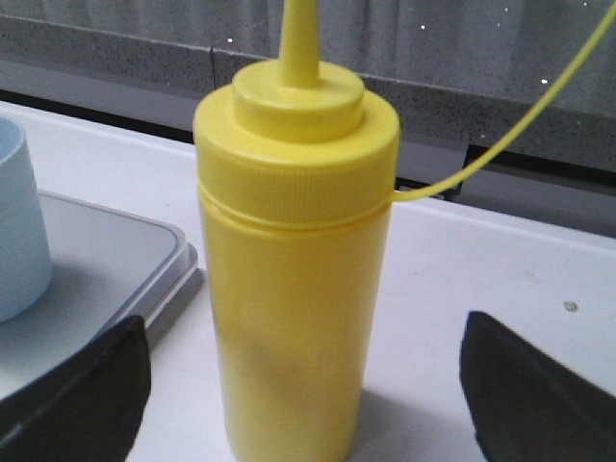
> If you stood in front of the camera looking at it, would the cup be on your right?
yes
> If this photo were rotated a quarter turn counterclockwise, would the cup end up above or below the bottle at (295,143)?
below
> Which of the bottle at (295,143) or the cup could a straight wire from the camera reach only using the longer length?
the cup
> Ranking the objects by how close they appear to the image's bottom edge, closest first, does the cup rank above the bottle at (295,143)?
yes
